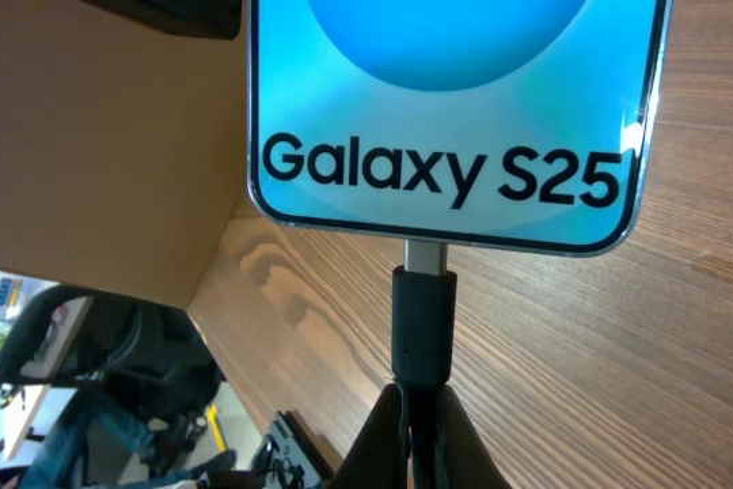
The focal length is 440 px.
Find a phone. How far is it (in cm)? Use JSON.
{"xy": [454, 113], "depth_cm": 6.9}
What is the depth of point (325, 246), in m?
0.623
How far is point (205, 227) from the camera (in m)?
0.823
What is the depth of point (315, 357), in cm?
56.5
